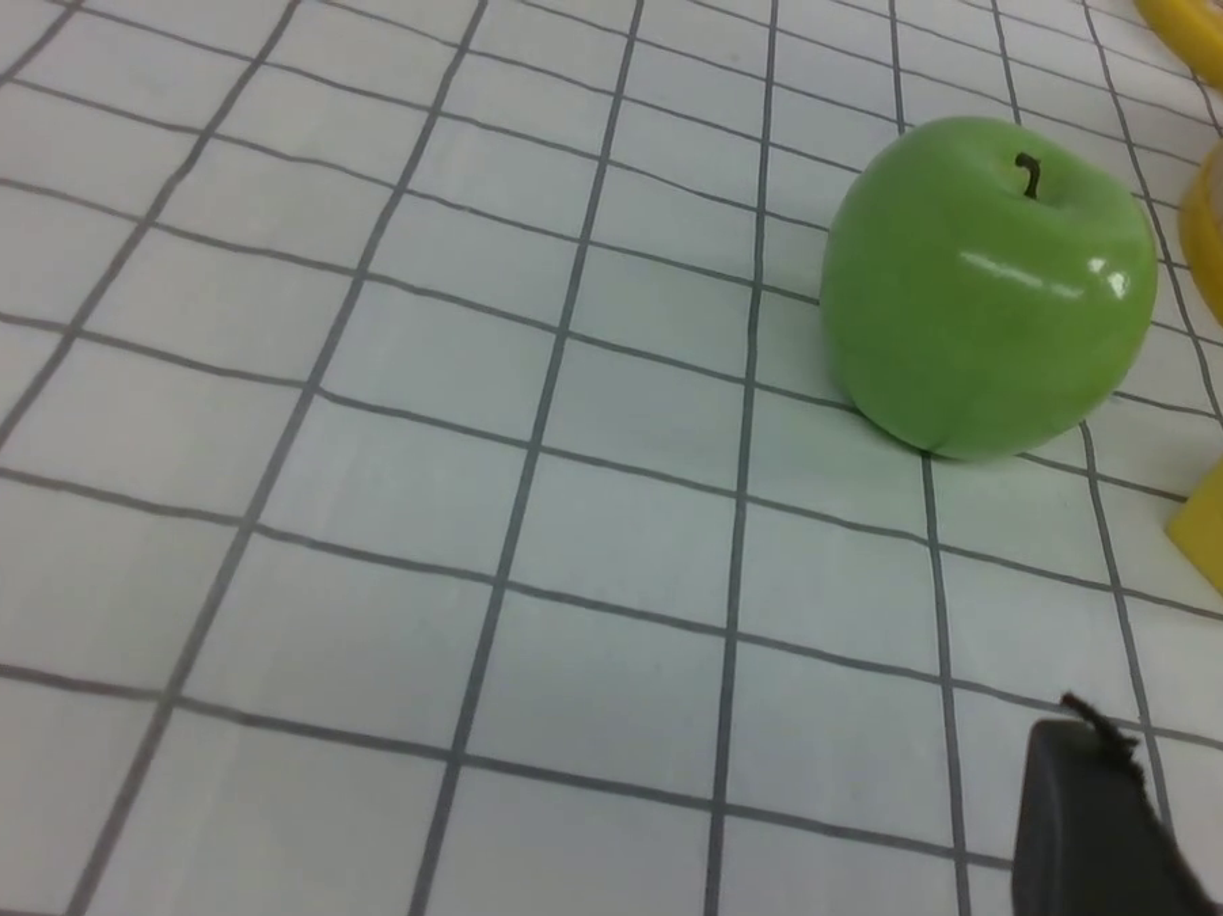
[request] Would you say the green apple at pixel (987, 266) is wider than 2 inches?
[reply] yes
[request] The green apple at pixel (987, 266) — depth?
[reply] 26.3 centimeters
